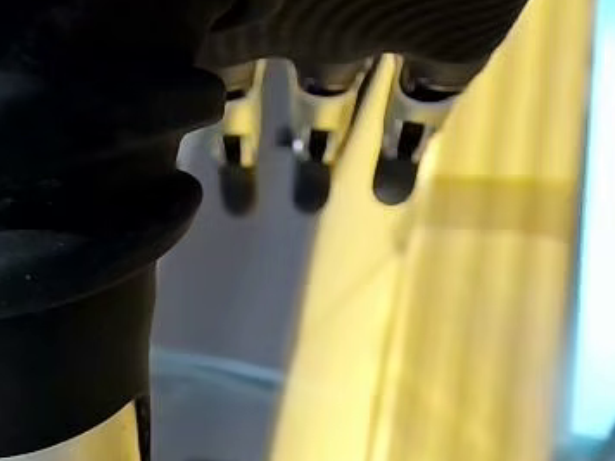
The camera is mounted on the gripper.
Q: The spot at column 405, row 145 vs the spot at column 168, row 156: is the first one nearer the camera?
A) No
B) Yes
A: A) No
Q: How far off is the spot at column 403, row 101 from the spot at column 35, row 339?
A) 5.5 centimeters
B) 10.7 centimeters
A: B) 10.7 centimeters
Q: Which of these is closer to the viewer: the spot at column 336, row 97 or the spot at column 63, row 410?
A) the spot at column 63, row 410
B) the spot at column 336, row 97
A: A) the spot at column 63, row 410
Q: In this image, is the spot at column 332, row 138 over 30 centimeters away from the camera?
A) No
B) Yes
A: A) No
